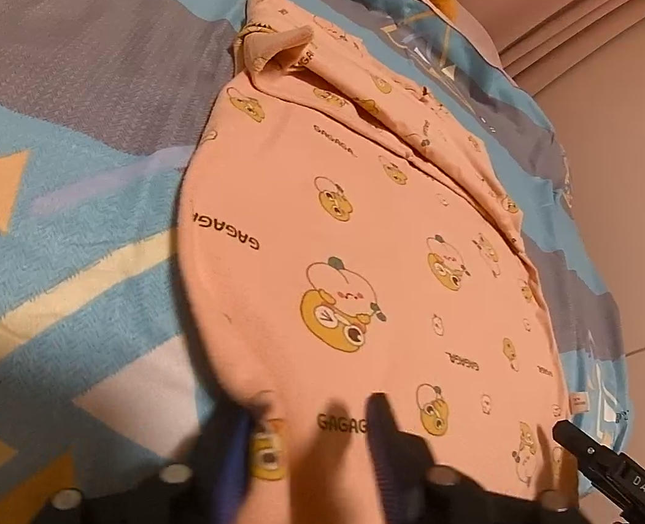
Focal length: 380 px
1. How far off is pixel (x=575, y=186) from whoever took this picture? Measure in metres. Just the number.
1.264
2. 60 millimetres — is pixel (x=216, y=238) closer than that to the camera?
no
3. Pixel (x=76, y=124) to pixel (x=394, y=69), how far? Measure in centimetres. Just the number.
40.7
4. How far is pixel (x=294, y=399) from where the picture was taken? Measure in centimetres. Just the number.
12.2
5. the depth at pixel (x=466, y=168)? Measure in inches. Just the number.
13.9
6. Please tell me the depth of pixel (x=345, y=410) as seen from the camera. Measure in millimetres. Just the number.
132
